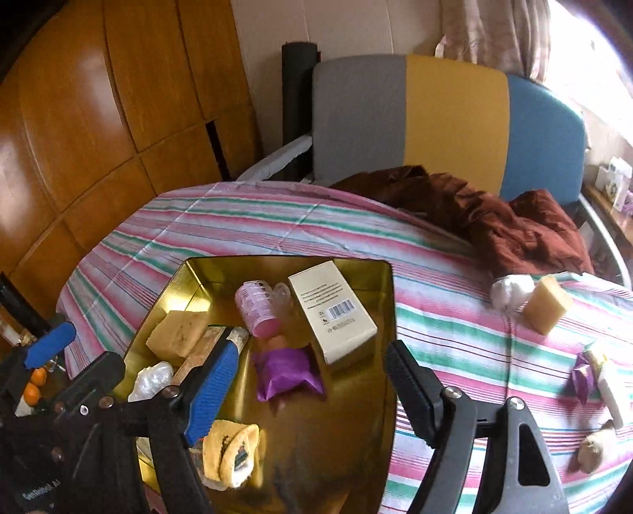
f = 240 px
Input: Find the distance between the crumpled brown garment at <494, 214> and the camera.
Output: Approx. 26.9 cm
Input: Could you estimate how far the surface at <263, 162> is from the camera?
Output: Approx. 73.6 cm
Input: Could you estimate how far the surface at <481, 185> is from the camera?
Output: Approx. 65.4 cm
